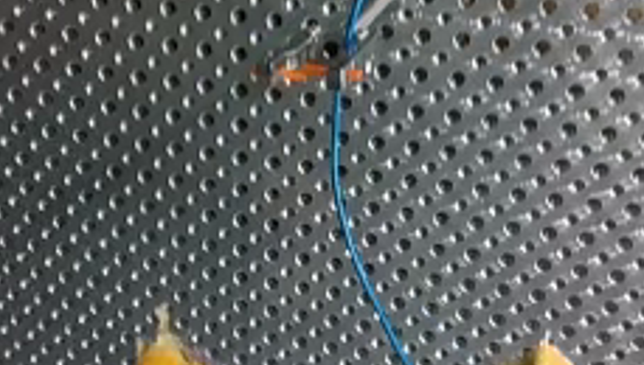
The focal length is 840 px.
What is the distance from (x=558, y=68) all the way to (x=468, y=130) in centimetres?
5.5

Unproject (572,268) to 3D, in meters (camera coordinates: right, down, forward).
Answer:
(0.140, 0.048, 0.469)

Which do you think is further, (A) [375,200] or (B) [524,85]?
(A) [375,200]

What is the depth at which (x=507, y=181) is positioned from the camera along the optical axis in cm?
46.0

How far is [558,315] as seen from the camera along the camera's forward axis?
0.48m

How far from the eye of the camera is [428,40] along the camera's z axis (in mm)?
444

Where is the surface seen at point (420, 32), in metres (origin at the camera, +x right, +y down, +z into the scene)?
(0.051, -0.077, 0.445)

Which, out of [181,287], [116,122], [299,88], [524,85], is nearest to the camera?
[524,85]

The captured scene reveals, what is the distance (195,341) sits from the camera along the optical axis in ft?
1.81

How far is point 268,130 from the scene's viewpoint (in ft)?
1.59

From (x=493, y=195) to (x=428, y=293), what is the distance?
74 mm

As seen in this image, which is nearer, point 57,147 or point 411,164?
point 411,164

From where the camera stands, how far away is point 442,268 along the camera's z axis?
488 mm

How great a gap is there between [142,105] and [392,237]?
16.4 centimetres

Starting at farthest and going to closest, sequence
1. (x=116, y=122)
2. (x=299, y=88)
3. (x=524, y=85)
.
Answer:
(x=116, y=122)
(x=299, y=88)
(x=524, y=85)

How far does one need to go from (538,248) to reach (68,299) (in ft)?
1.01

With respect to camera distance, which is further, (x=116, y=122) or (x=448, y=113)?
(x=116, y=122)

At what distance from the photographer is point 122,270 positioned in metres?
0.55

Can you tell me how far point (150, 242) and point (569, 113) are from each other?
264 millimetres

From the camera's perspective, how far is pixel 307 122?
0.48m

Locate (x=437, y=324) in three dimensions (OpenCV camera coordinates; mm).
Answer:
(70, 85, 503)

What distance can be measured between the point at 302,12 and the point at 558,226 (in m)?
0.18

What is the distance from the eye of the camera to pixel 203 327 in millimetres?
547
